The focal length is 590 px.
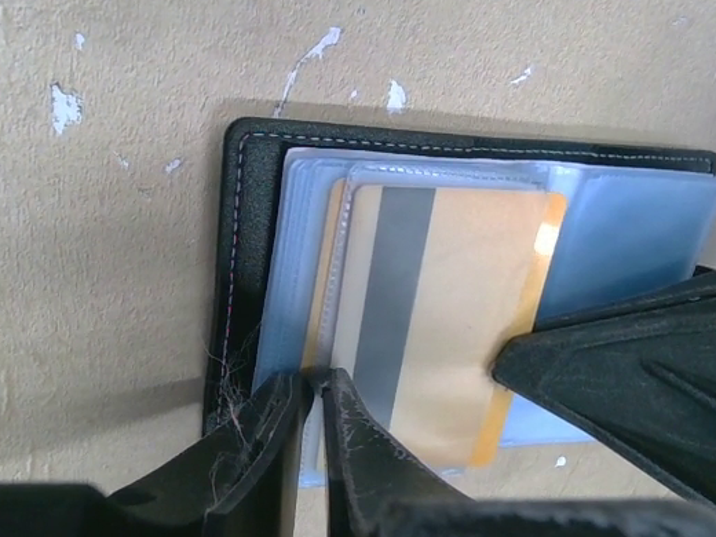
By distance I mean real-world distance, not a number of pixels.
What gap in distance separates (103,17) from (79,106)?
0.66 inches

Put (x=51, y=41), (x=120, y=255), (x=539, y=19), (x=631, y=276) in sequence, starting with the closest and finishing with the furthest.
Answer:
(x=51, y=41) → (x=120, y=255) → (x=539, y=19) → (x=631, y=276)

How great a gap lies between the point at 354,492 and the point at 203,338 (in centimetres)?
7.8

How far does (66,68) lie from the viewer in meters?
0.107

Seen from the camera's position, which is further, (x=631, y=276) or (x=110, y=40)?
(x=631, y=276)

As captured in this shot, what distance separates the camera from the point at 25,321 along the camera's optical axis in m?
0.121

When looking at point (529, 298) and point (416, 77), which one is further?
point (529, 298)

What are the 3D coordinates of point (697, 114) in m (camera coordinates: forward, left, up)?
(0.188, -0.106, 0.048)

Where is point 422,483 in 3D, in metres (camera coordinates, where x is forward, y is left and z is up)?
(0.078, -0.008, -0.029)

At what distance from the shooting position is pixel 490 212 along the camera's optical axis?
149mm

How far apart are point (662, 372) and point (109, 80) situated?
0.142 m

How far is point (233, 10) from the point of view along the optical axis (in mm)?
116

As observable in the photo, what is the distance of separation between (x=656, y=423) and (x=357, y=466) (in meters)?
0.103

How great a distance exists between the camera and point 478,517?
3.2 centimetres

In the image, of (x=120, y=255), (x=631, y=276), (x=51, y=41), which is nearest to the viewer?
(x=51, y=41)

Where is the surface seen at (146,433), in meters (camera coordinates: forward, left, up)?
(0.144, 0.052, -0.041)

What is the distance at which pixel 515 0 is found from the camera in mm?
143

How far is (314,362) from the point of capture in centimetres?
14.7

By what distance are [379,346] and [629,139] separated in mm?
99

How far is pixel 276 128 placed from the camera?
0.414 feet

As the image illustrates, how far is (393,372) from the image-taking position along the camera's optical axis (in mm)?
156

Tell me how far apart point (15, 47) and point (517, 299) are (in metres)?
0.128
